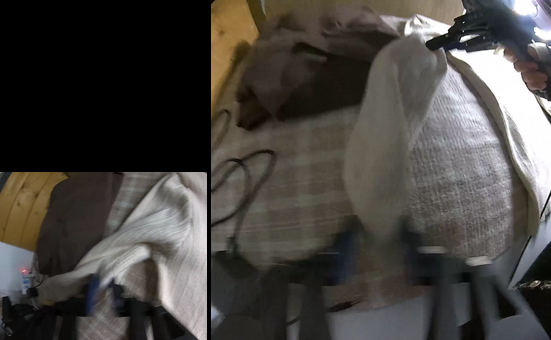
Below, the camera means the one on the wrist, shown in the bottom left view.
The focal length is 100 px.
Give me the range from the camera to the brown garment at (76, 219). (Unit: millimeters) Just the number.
175
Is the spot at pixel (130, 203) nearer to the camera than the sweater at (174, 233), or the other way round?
sweater at (174, 233)
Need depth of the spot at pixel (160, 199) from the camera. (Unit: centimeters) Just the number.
10.6
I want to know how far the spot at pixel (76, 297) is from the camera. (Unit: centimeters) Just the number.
8.2
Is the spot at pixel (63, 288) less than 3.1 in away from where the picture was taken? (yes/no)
no
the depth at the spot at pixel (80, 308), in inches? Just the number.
2.8
